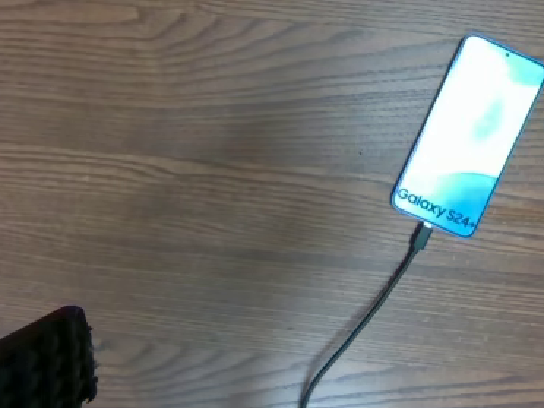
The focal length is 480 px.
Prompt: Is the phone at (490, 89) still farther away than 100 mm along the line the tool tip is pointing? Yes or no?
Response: Yes

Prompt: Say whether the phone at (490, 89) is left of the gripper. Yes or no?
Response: No

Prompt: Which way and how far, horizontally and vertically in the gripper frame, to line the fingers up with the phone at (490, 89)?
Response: 139 mm to the right; 44 mm down

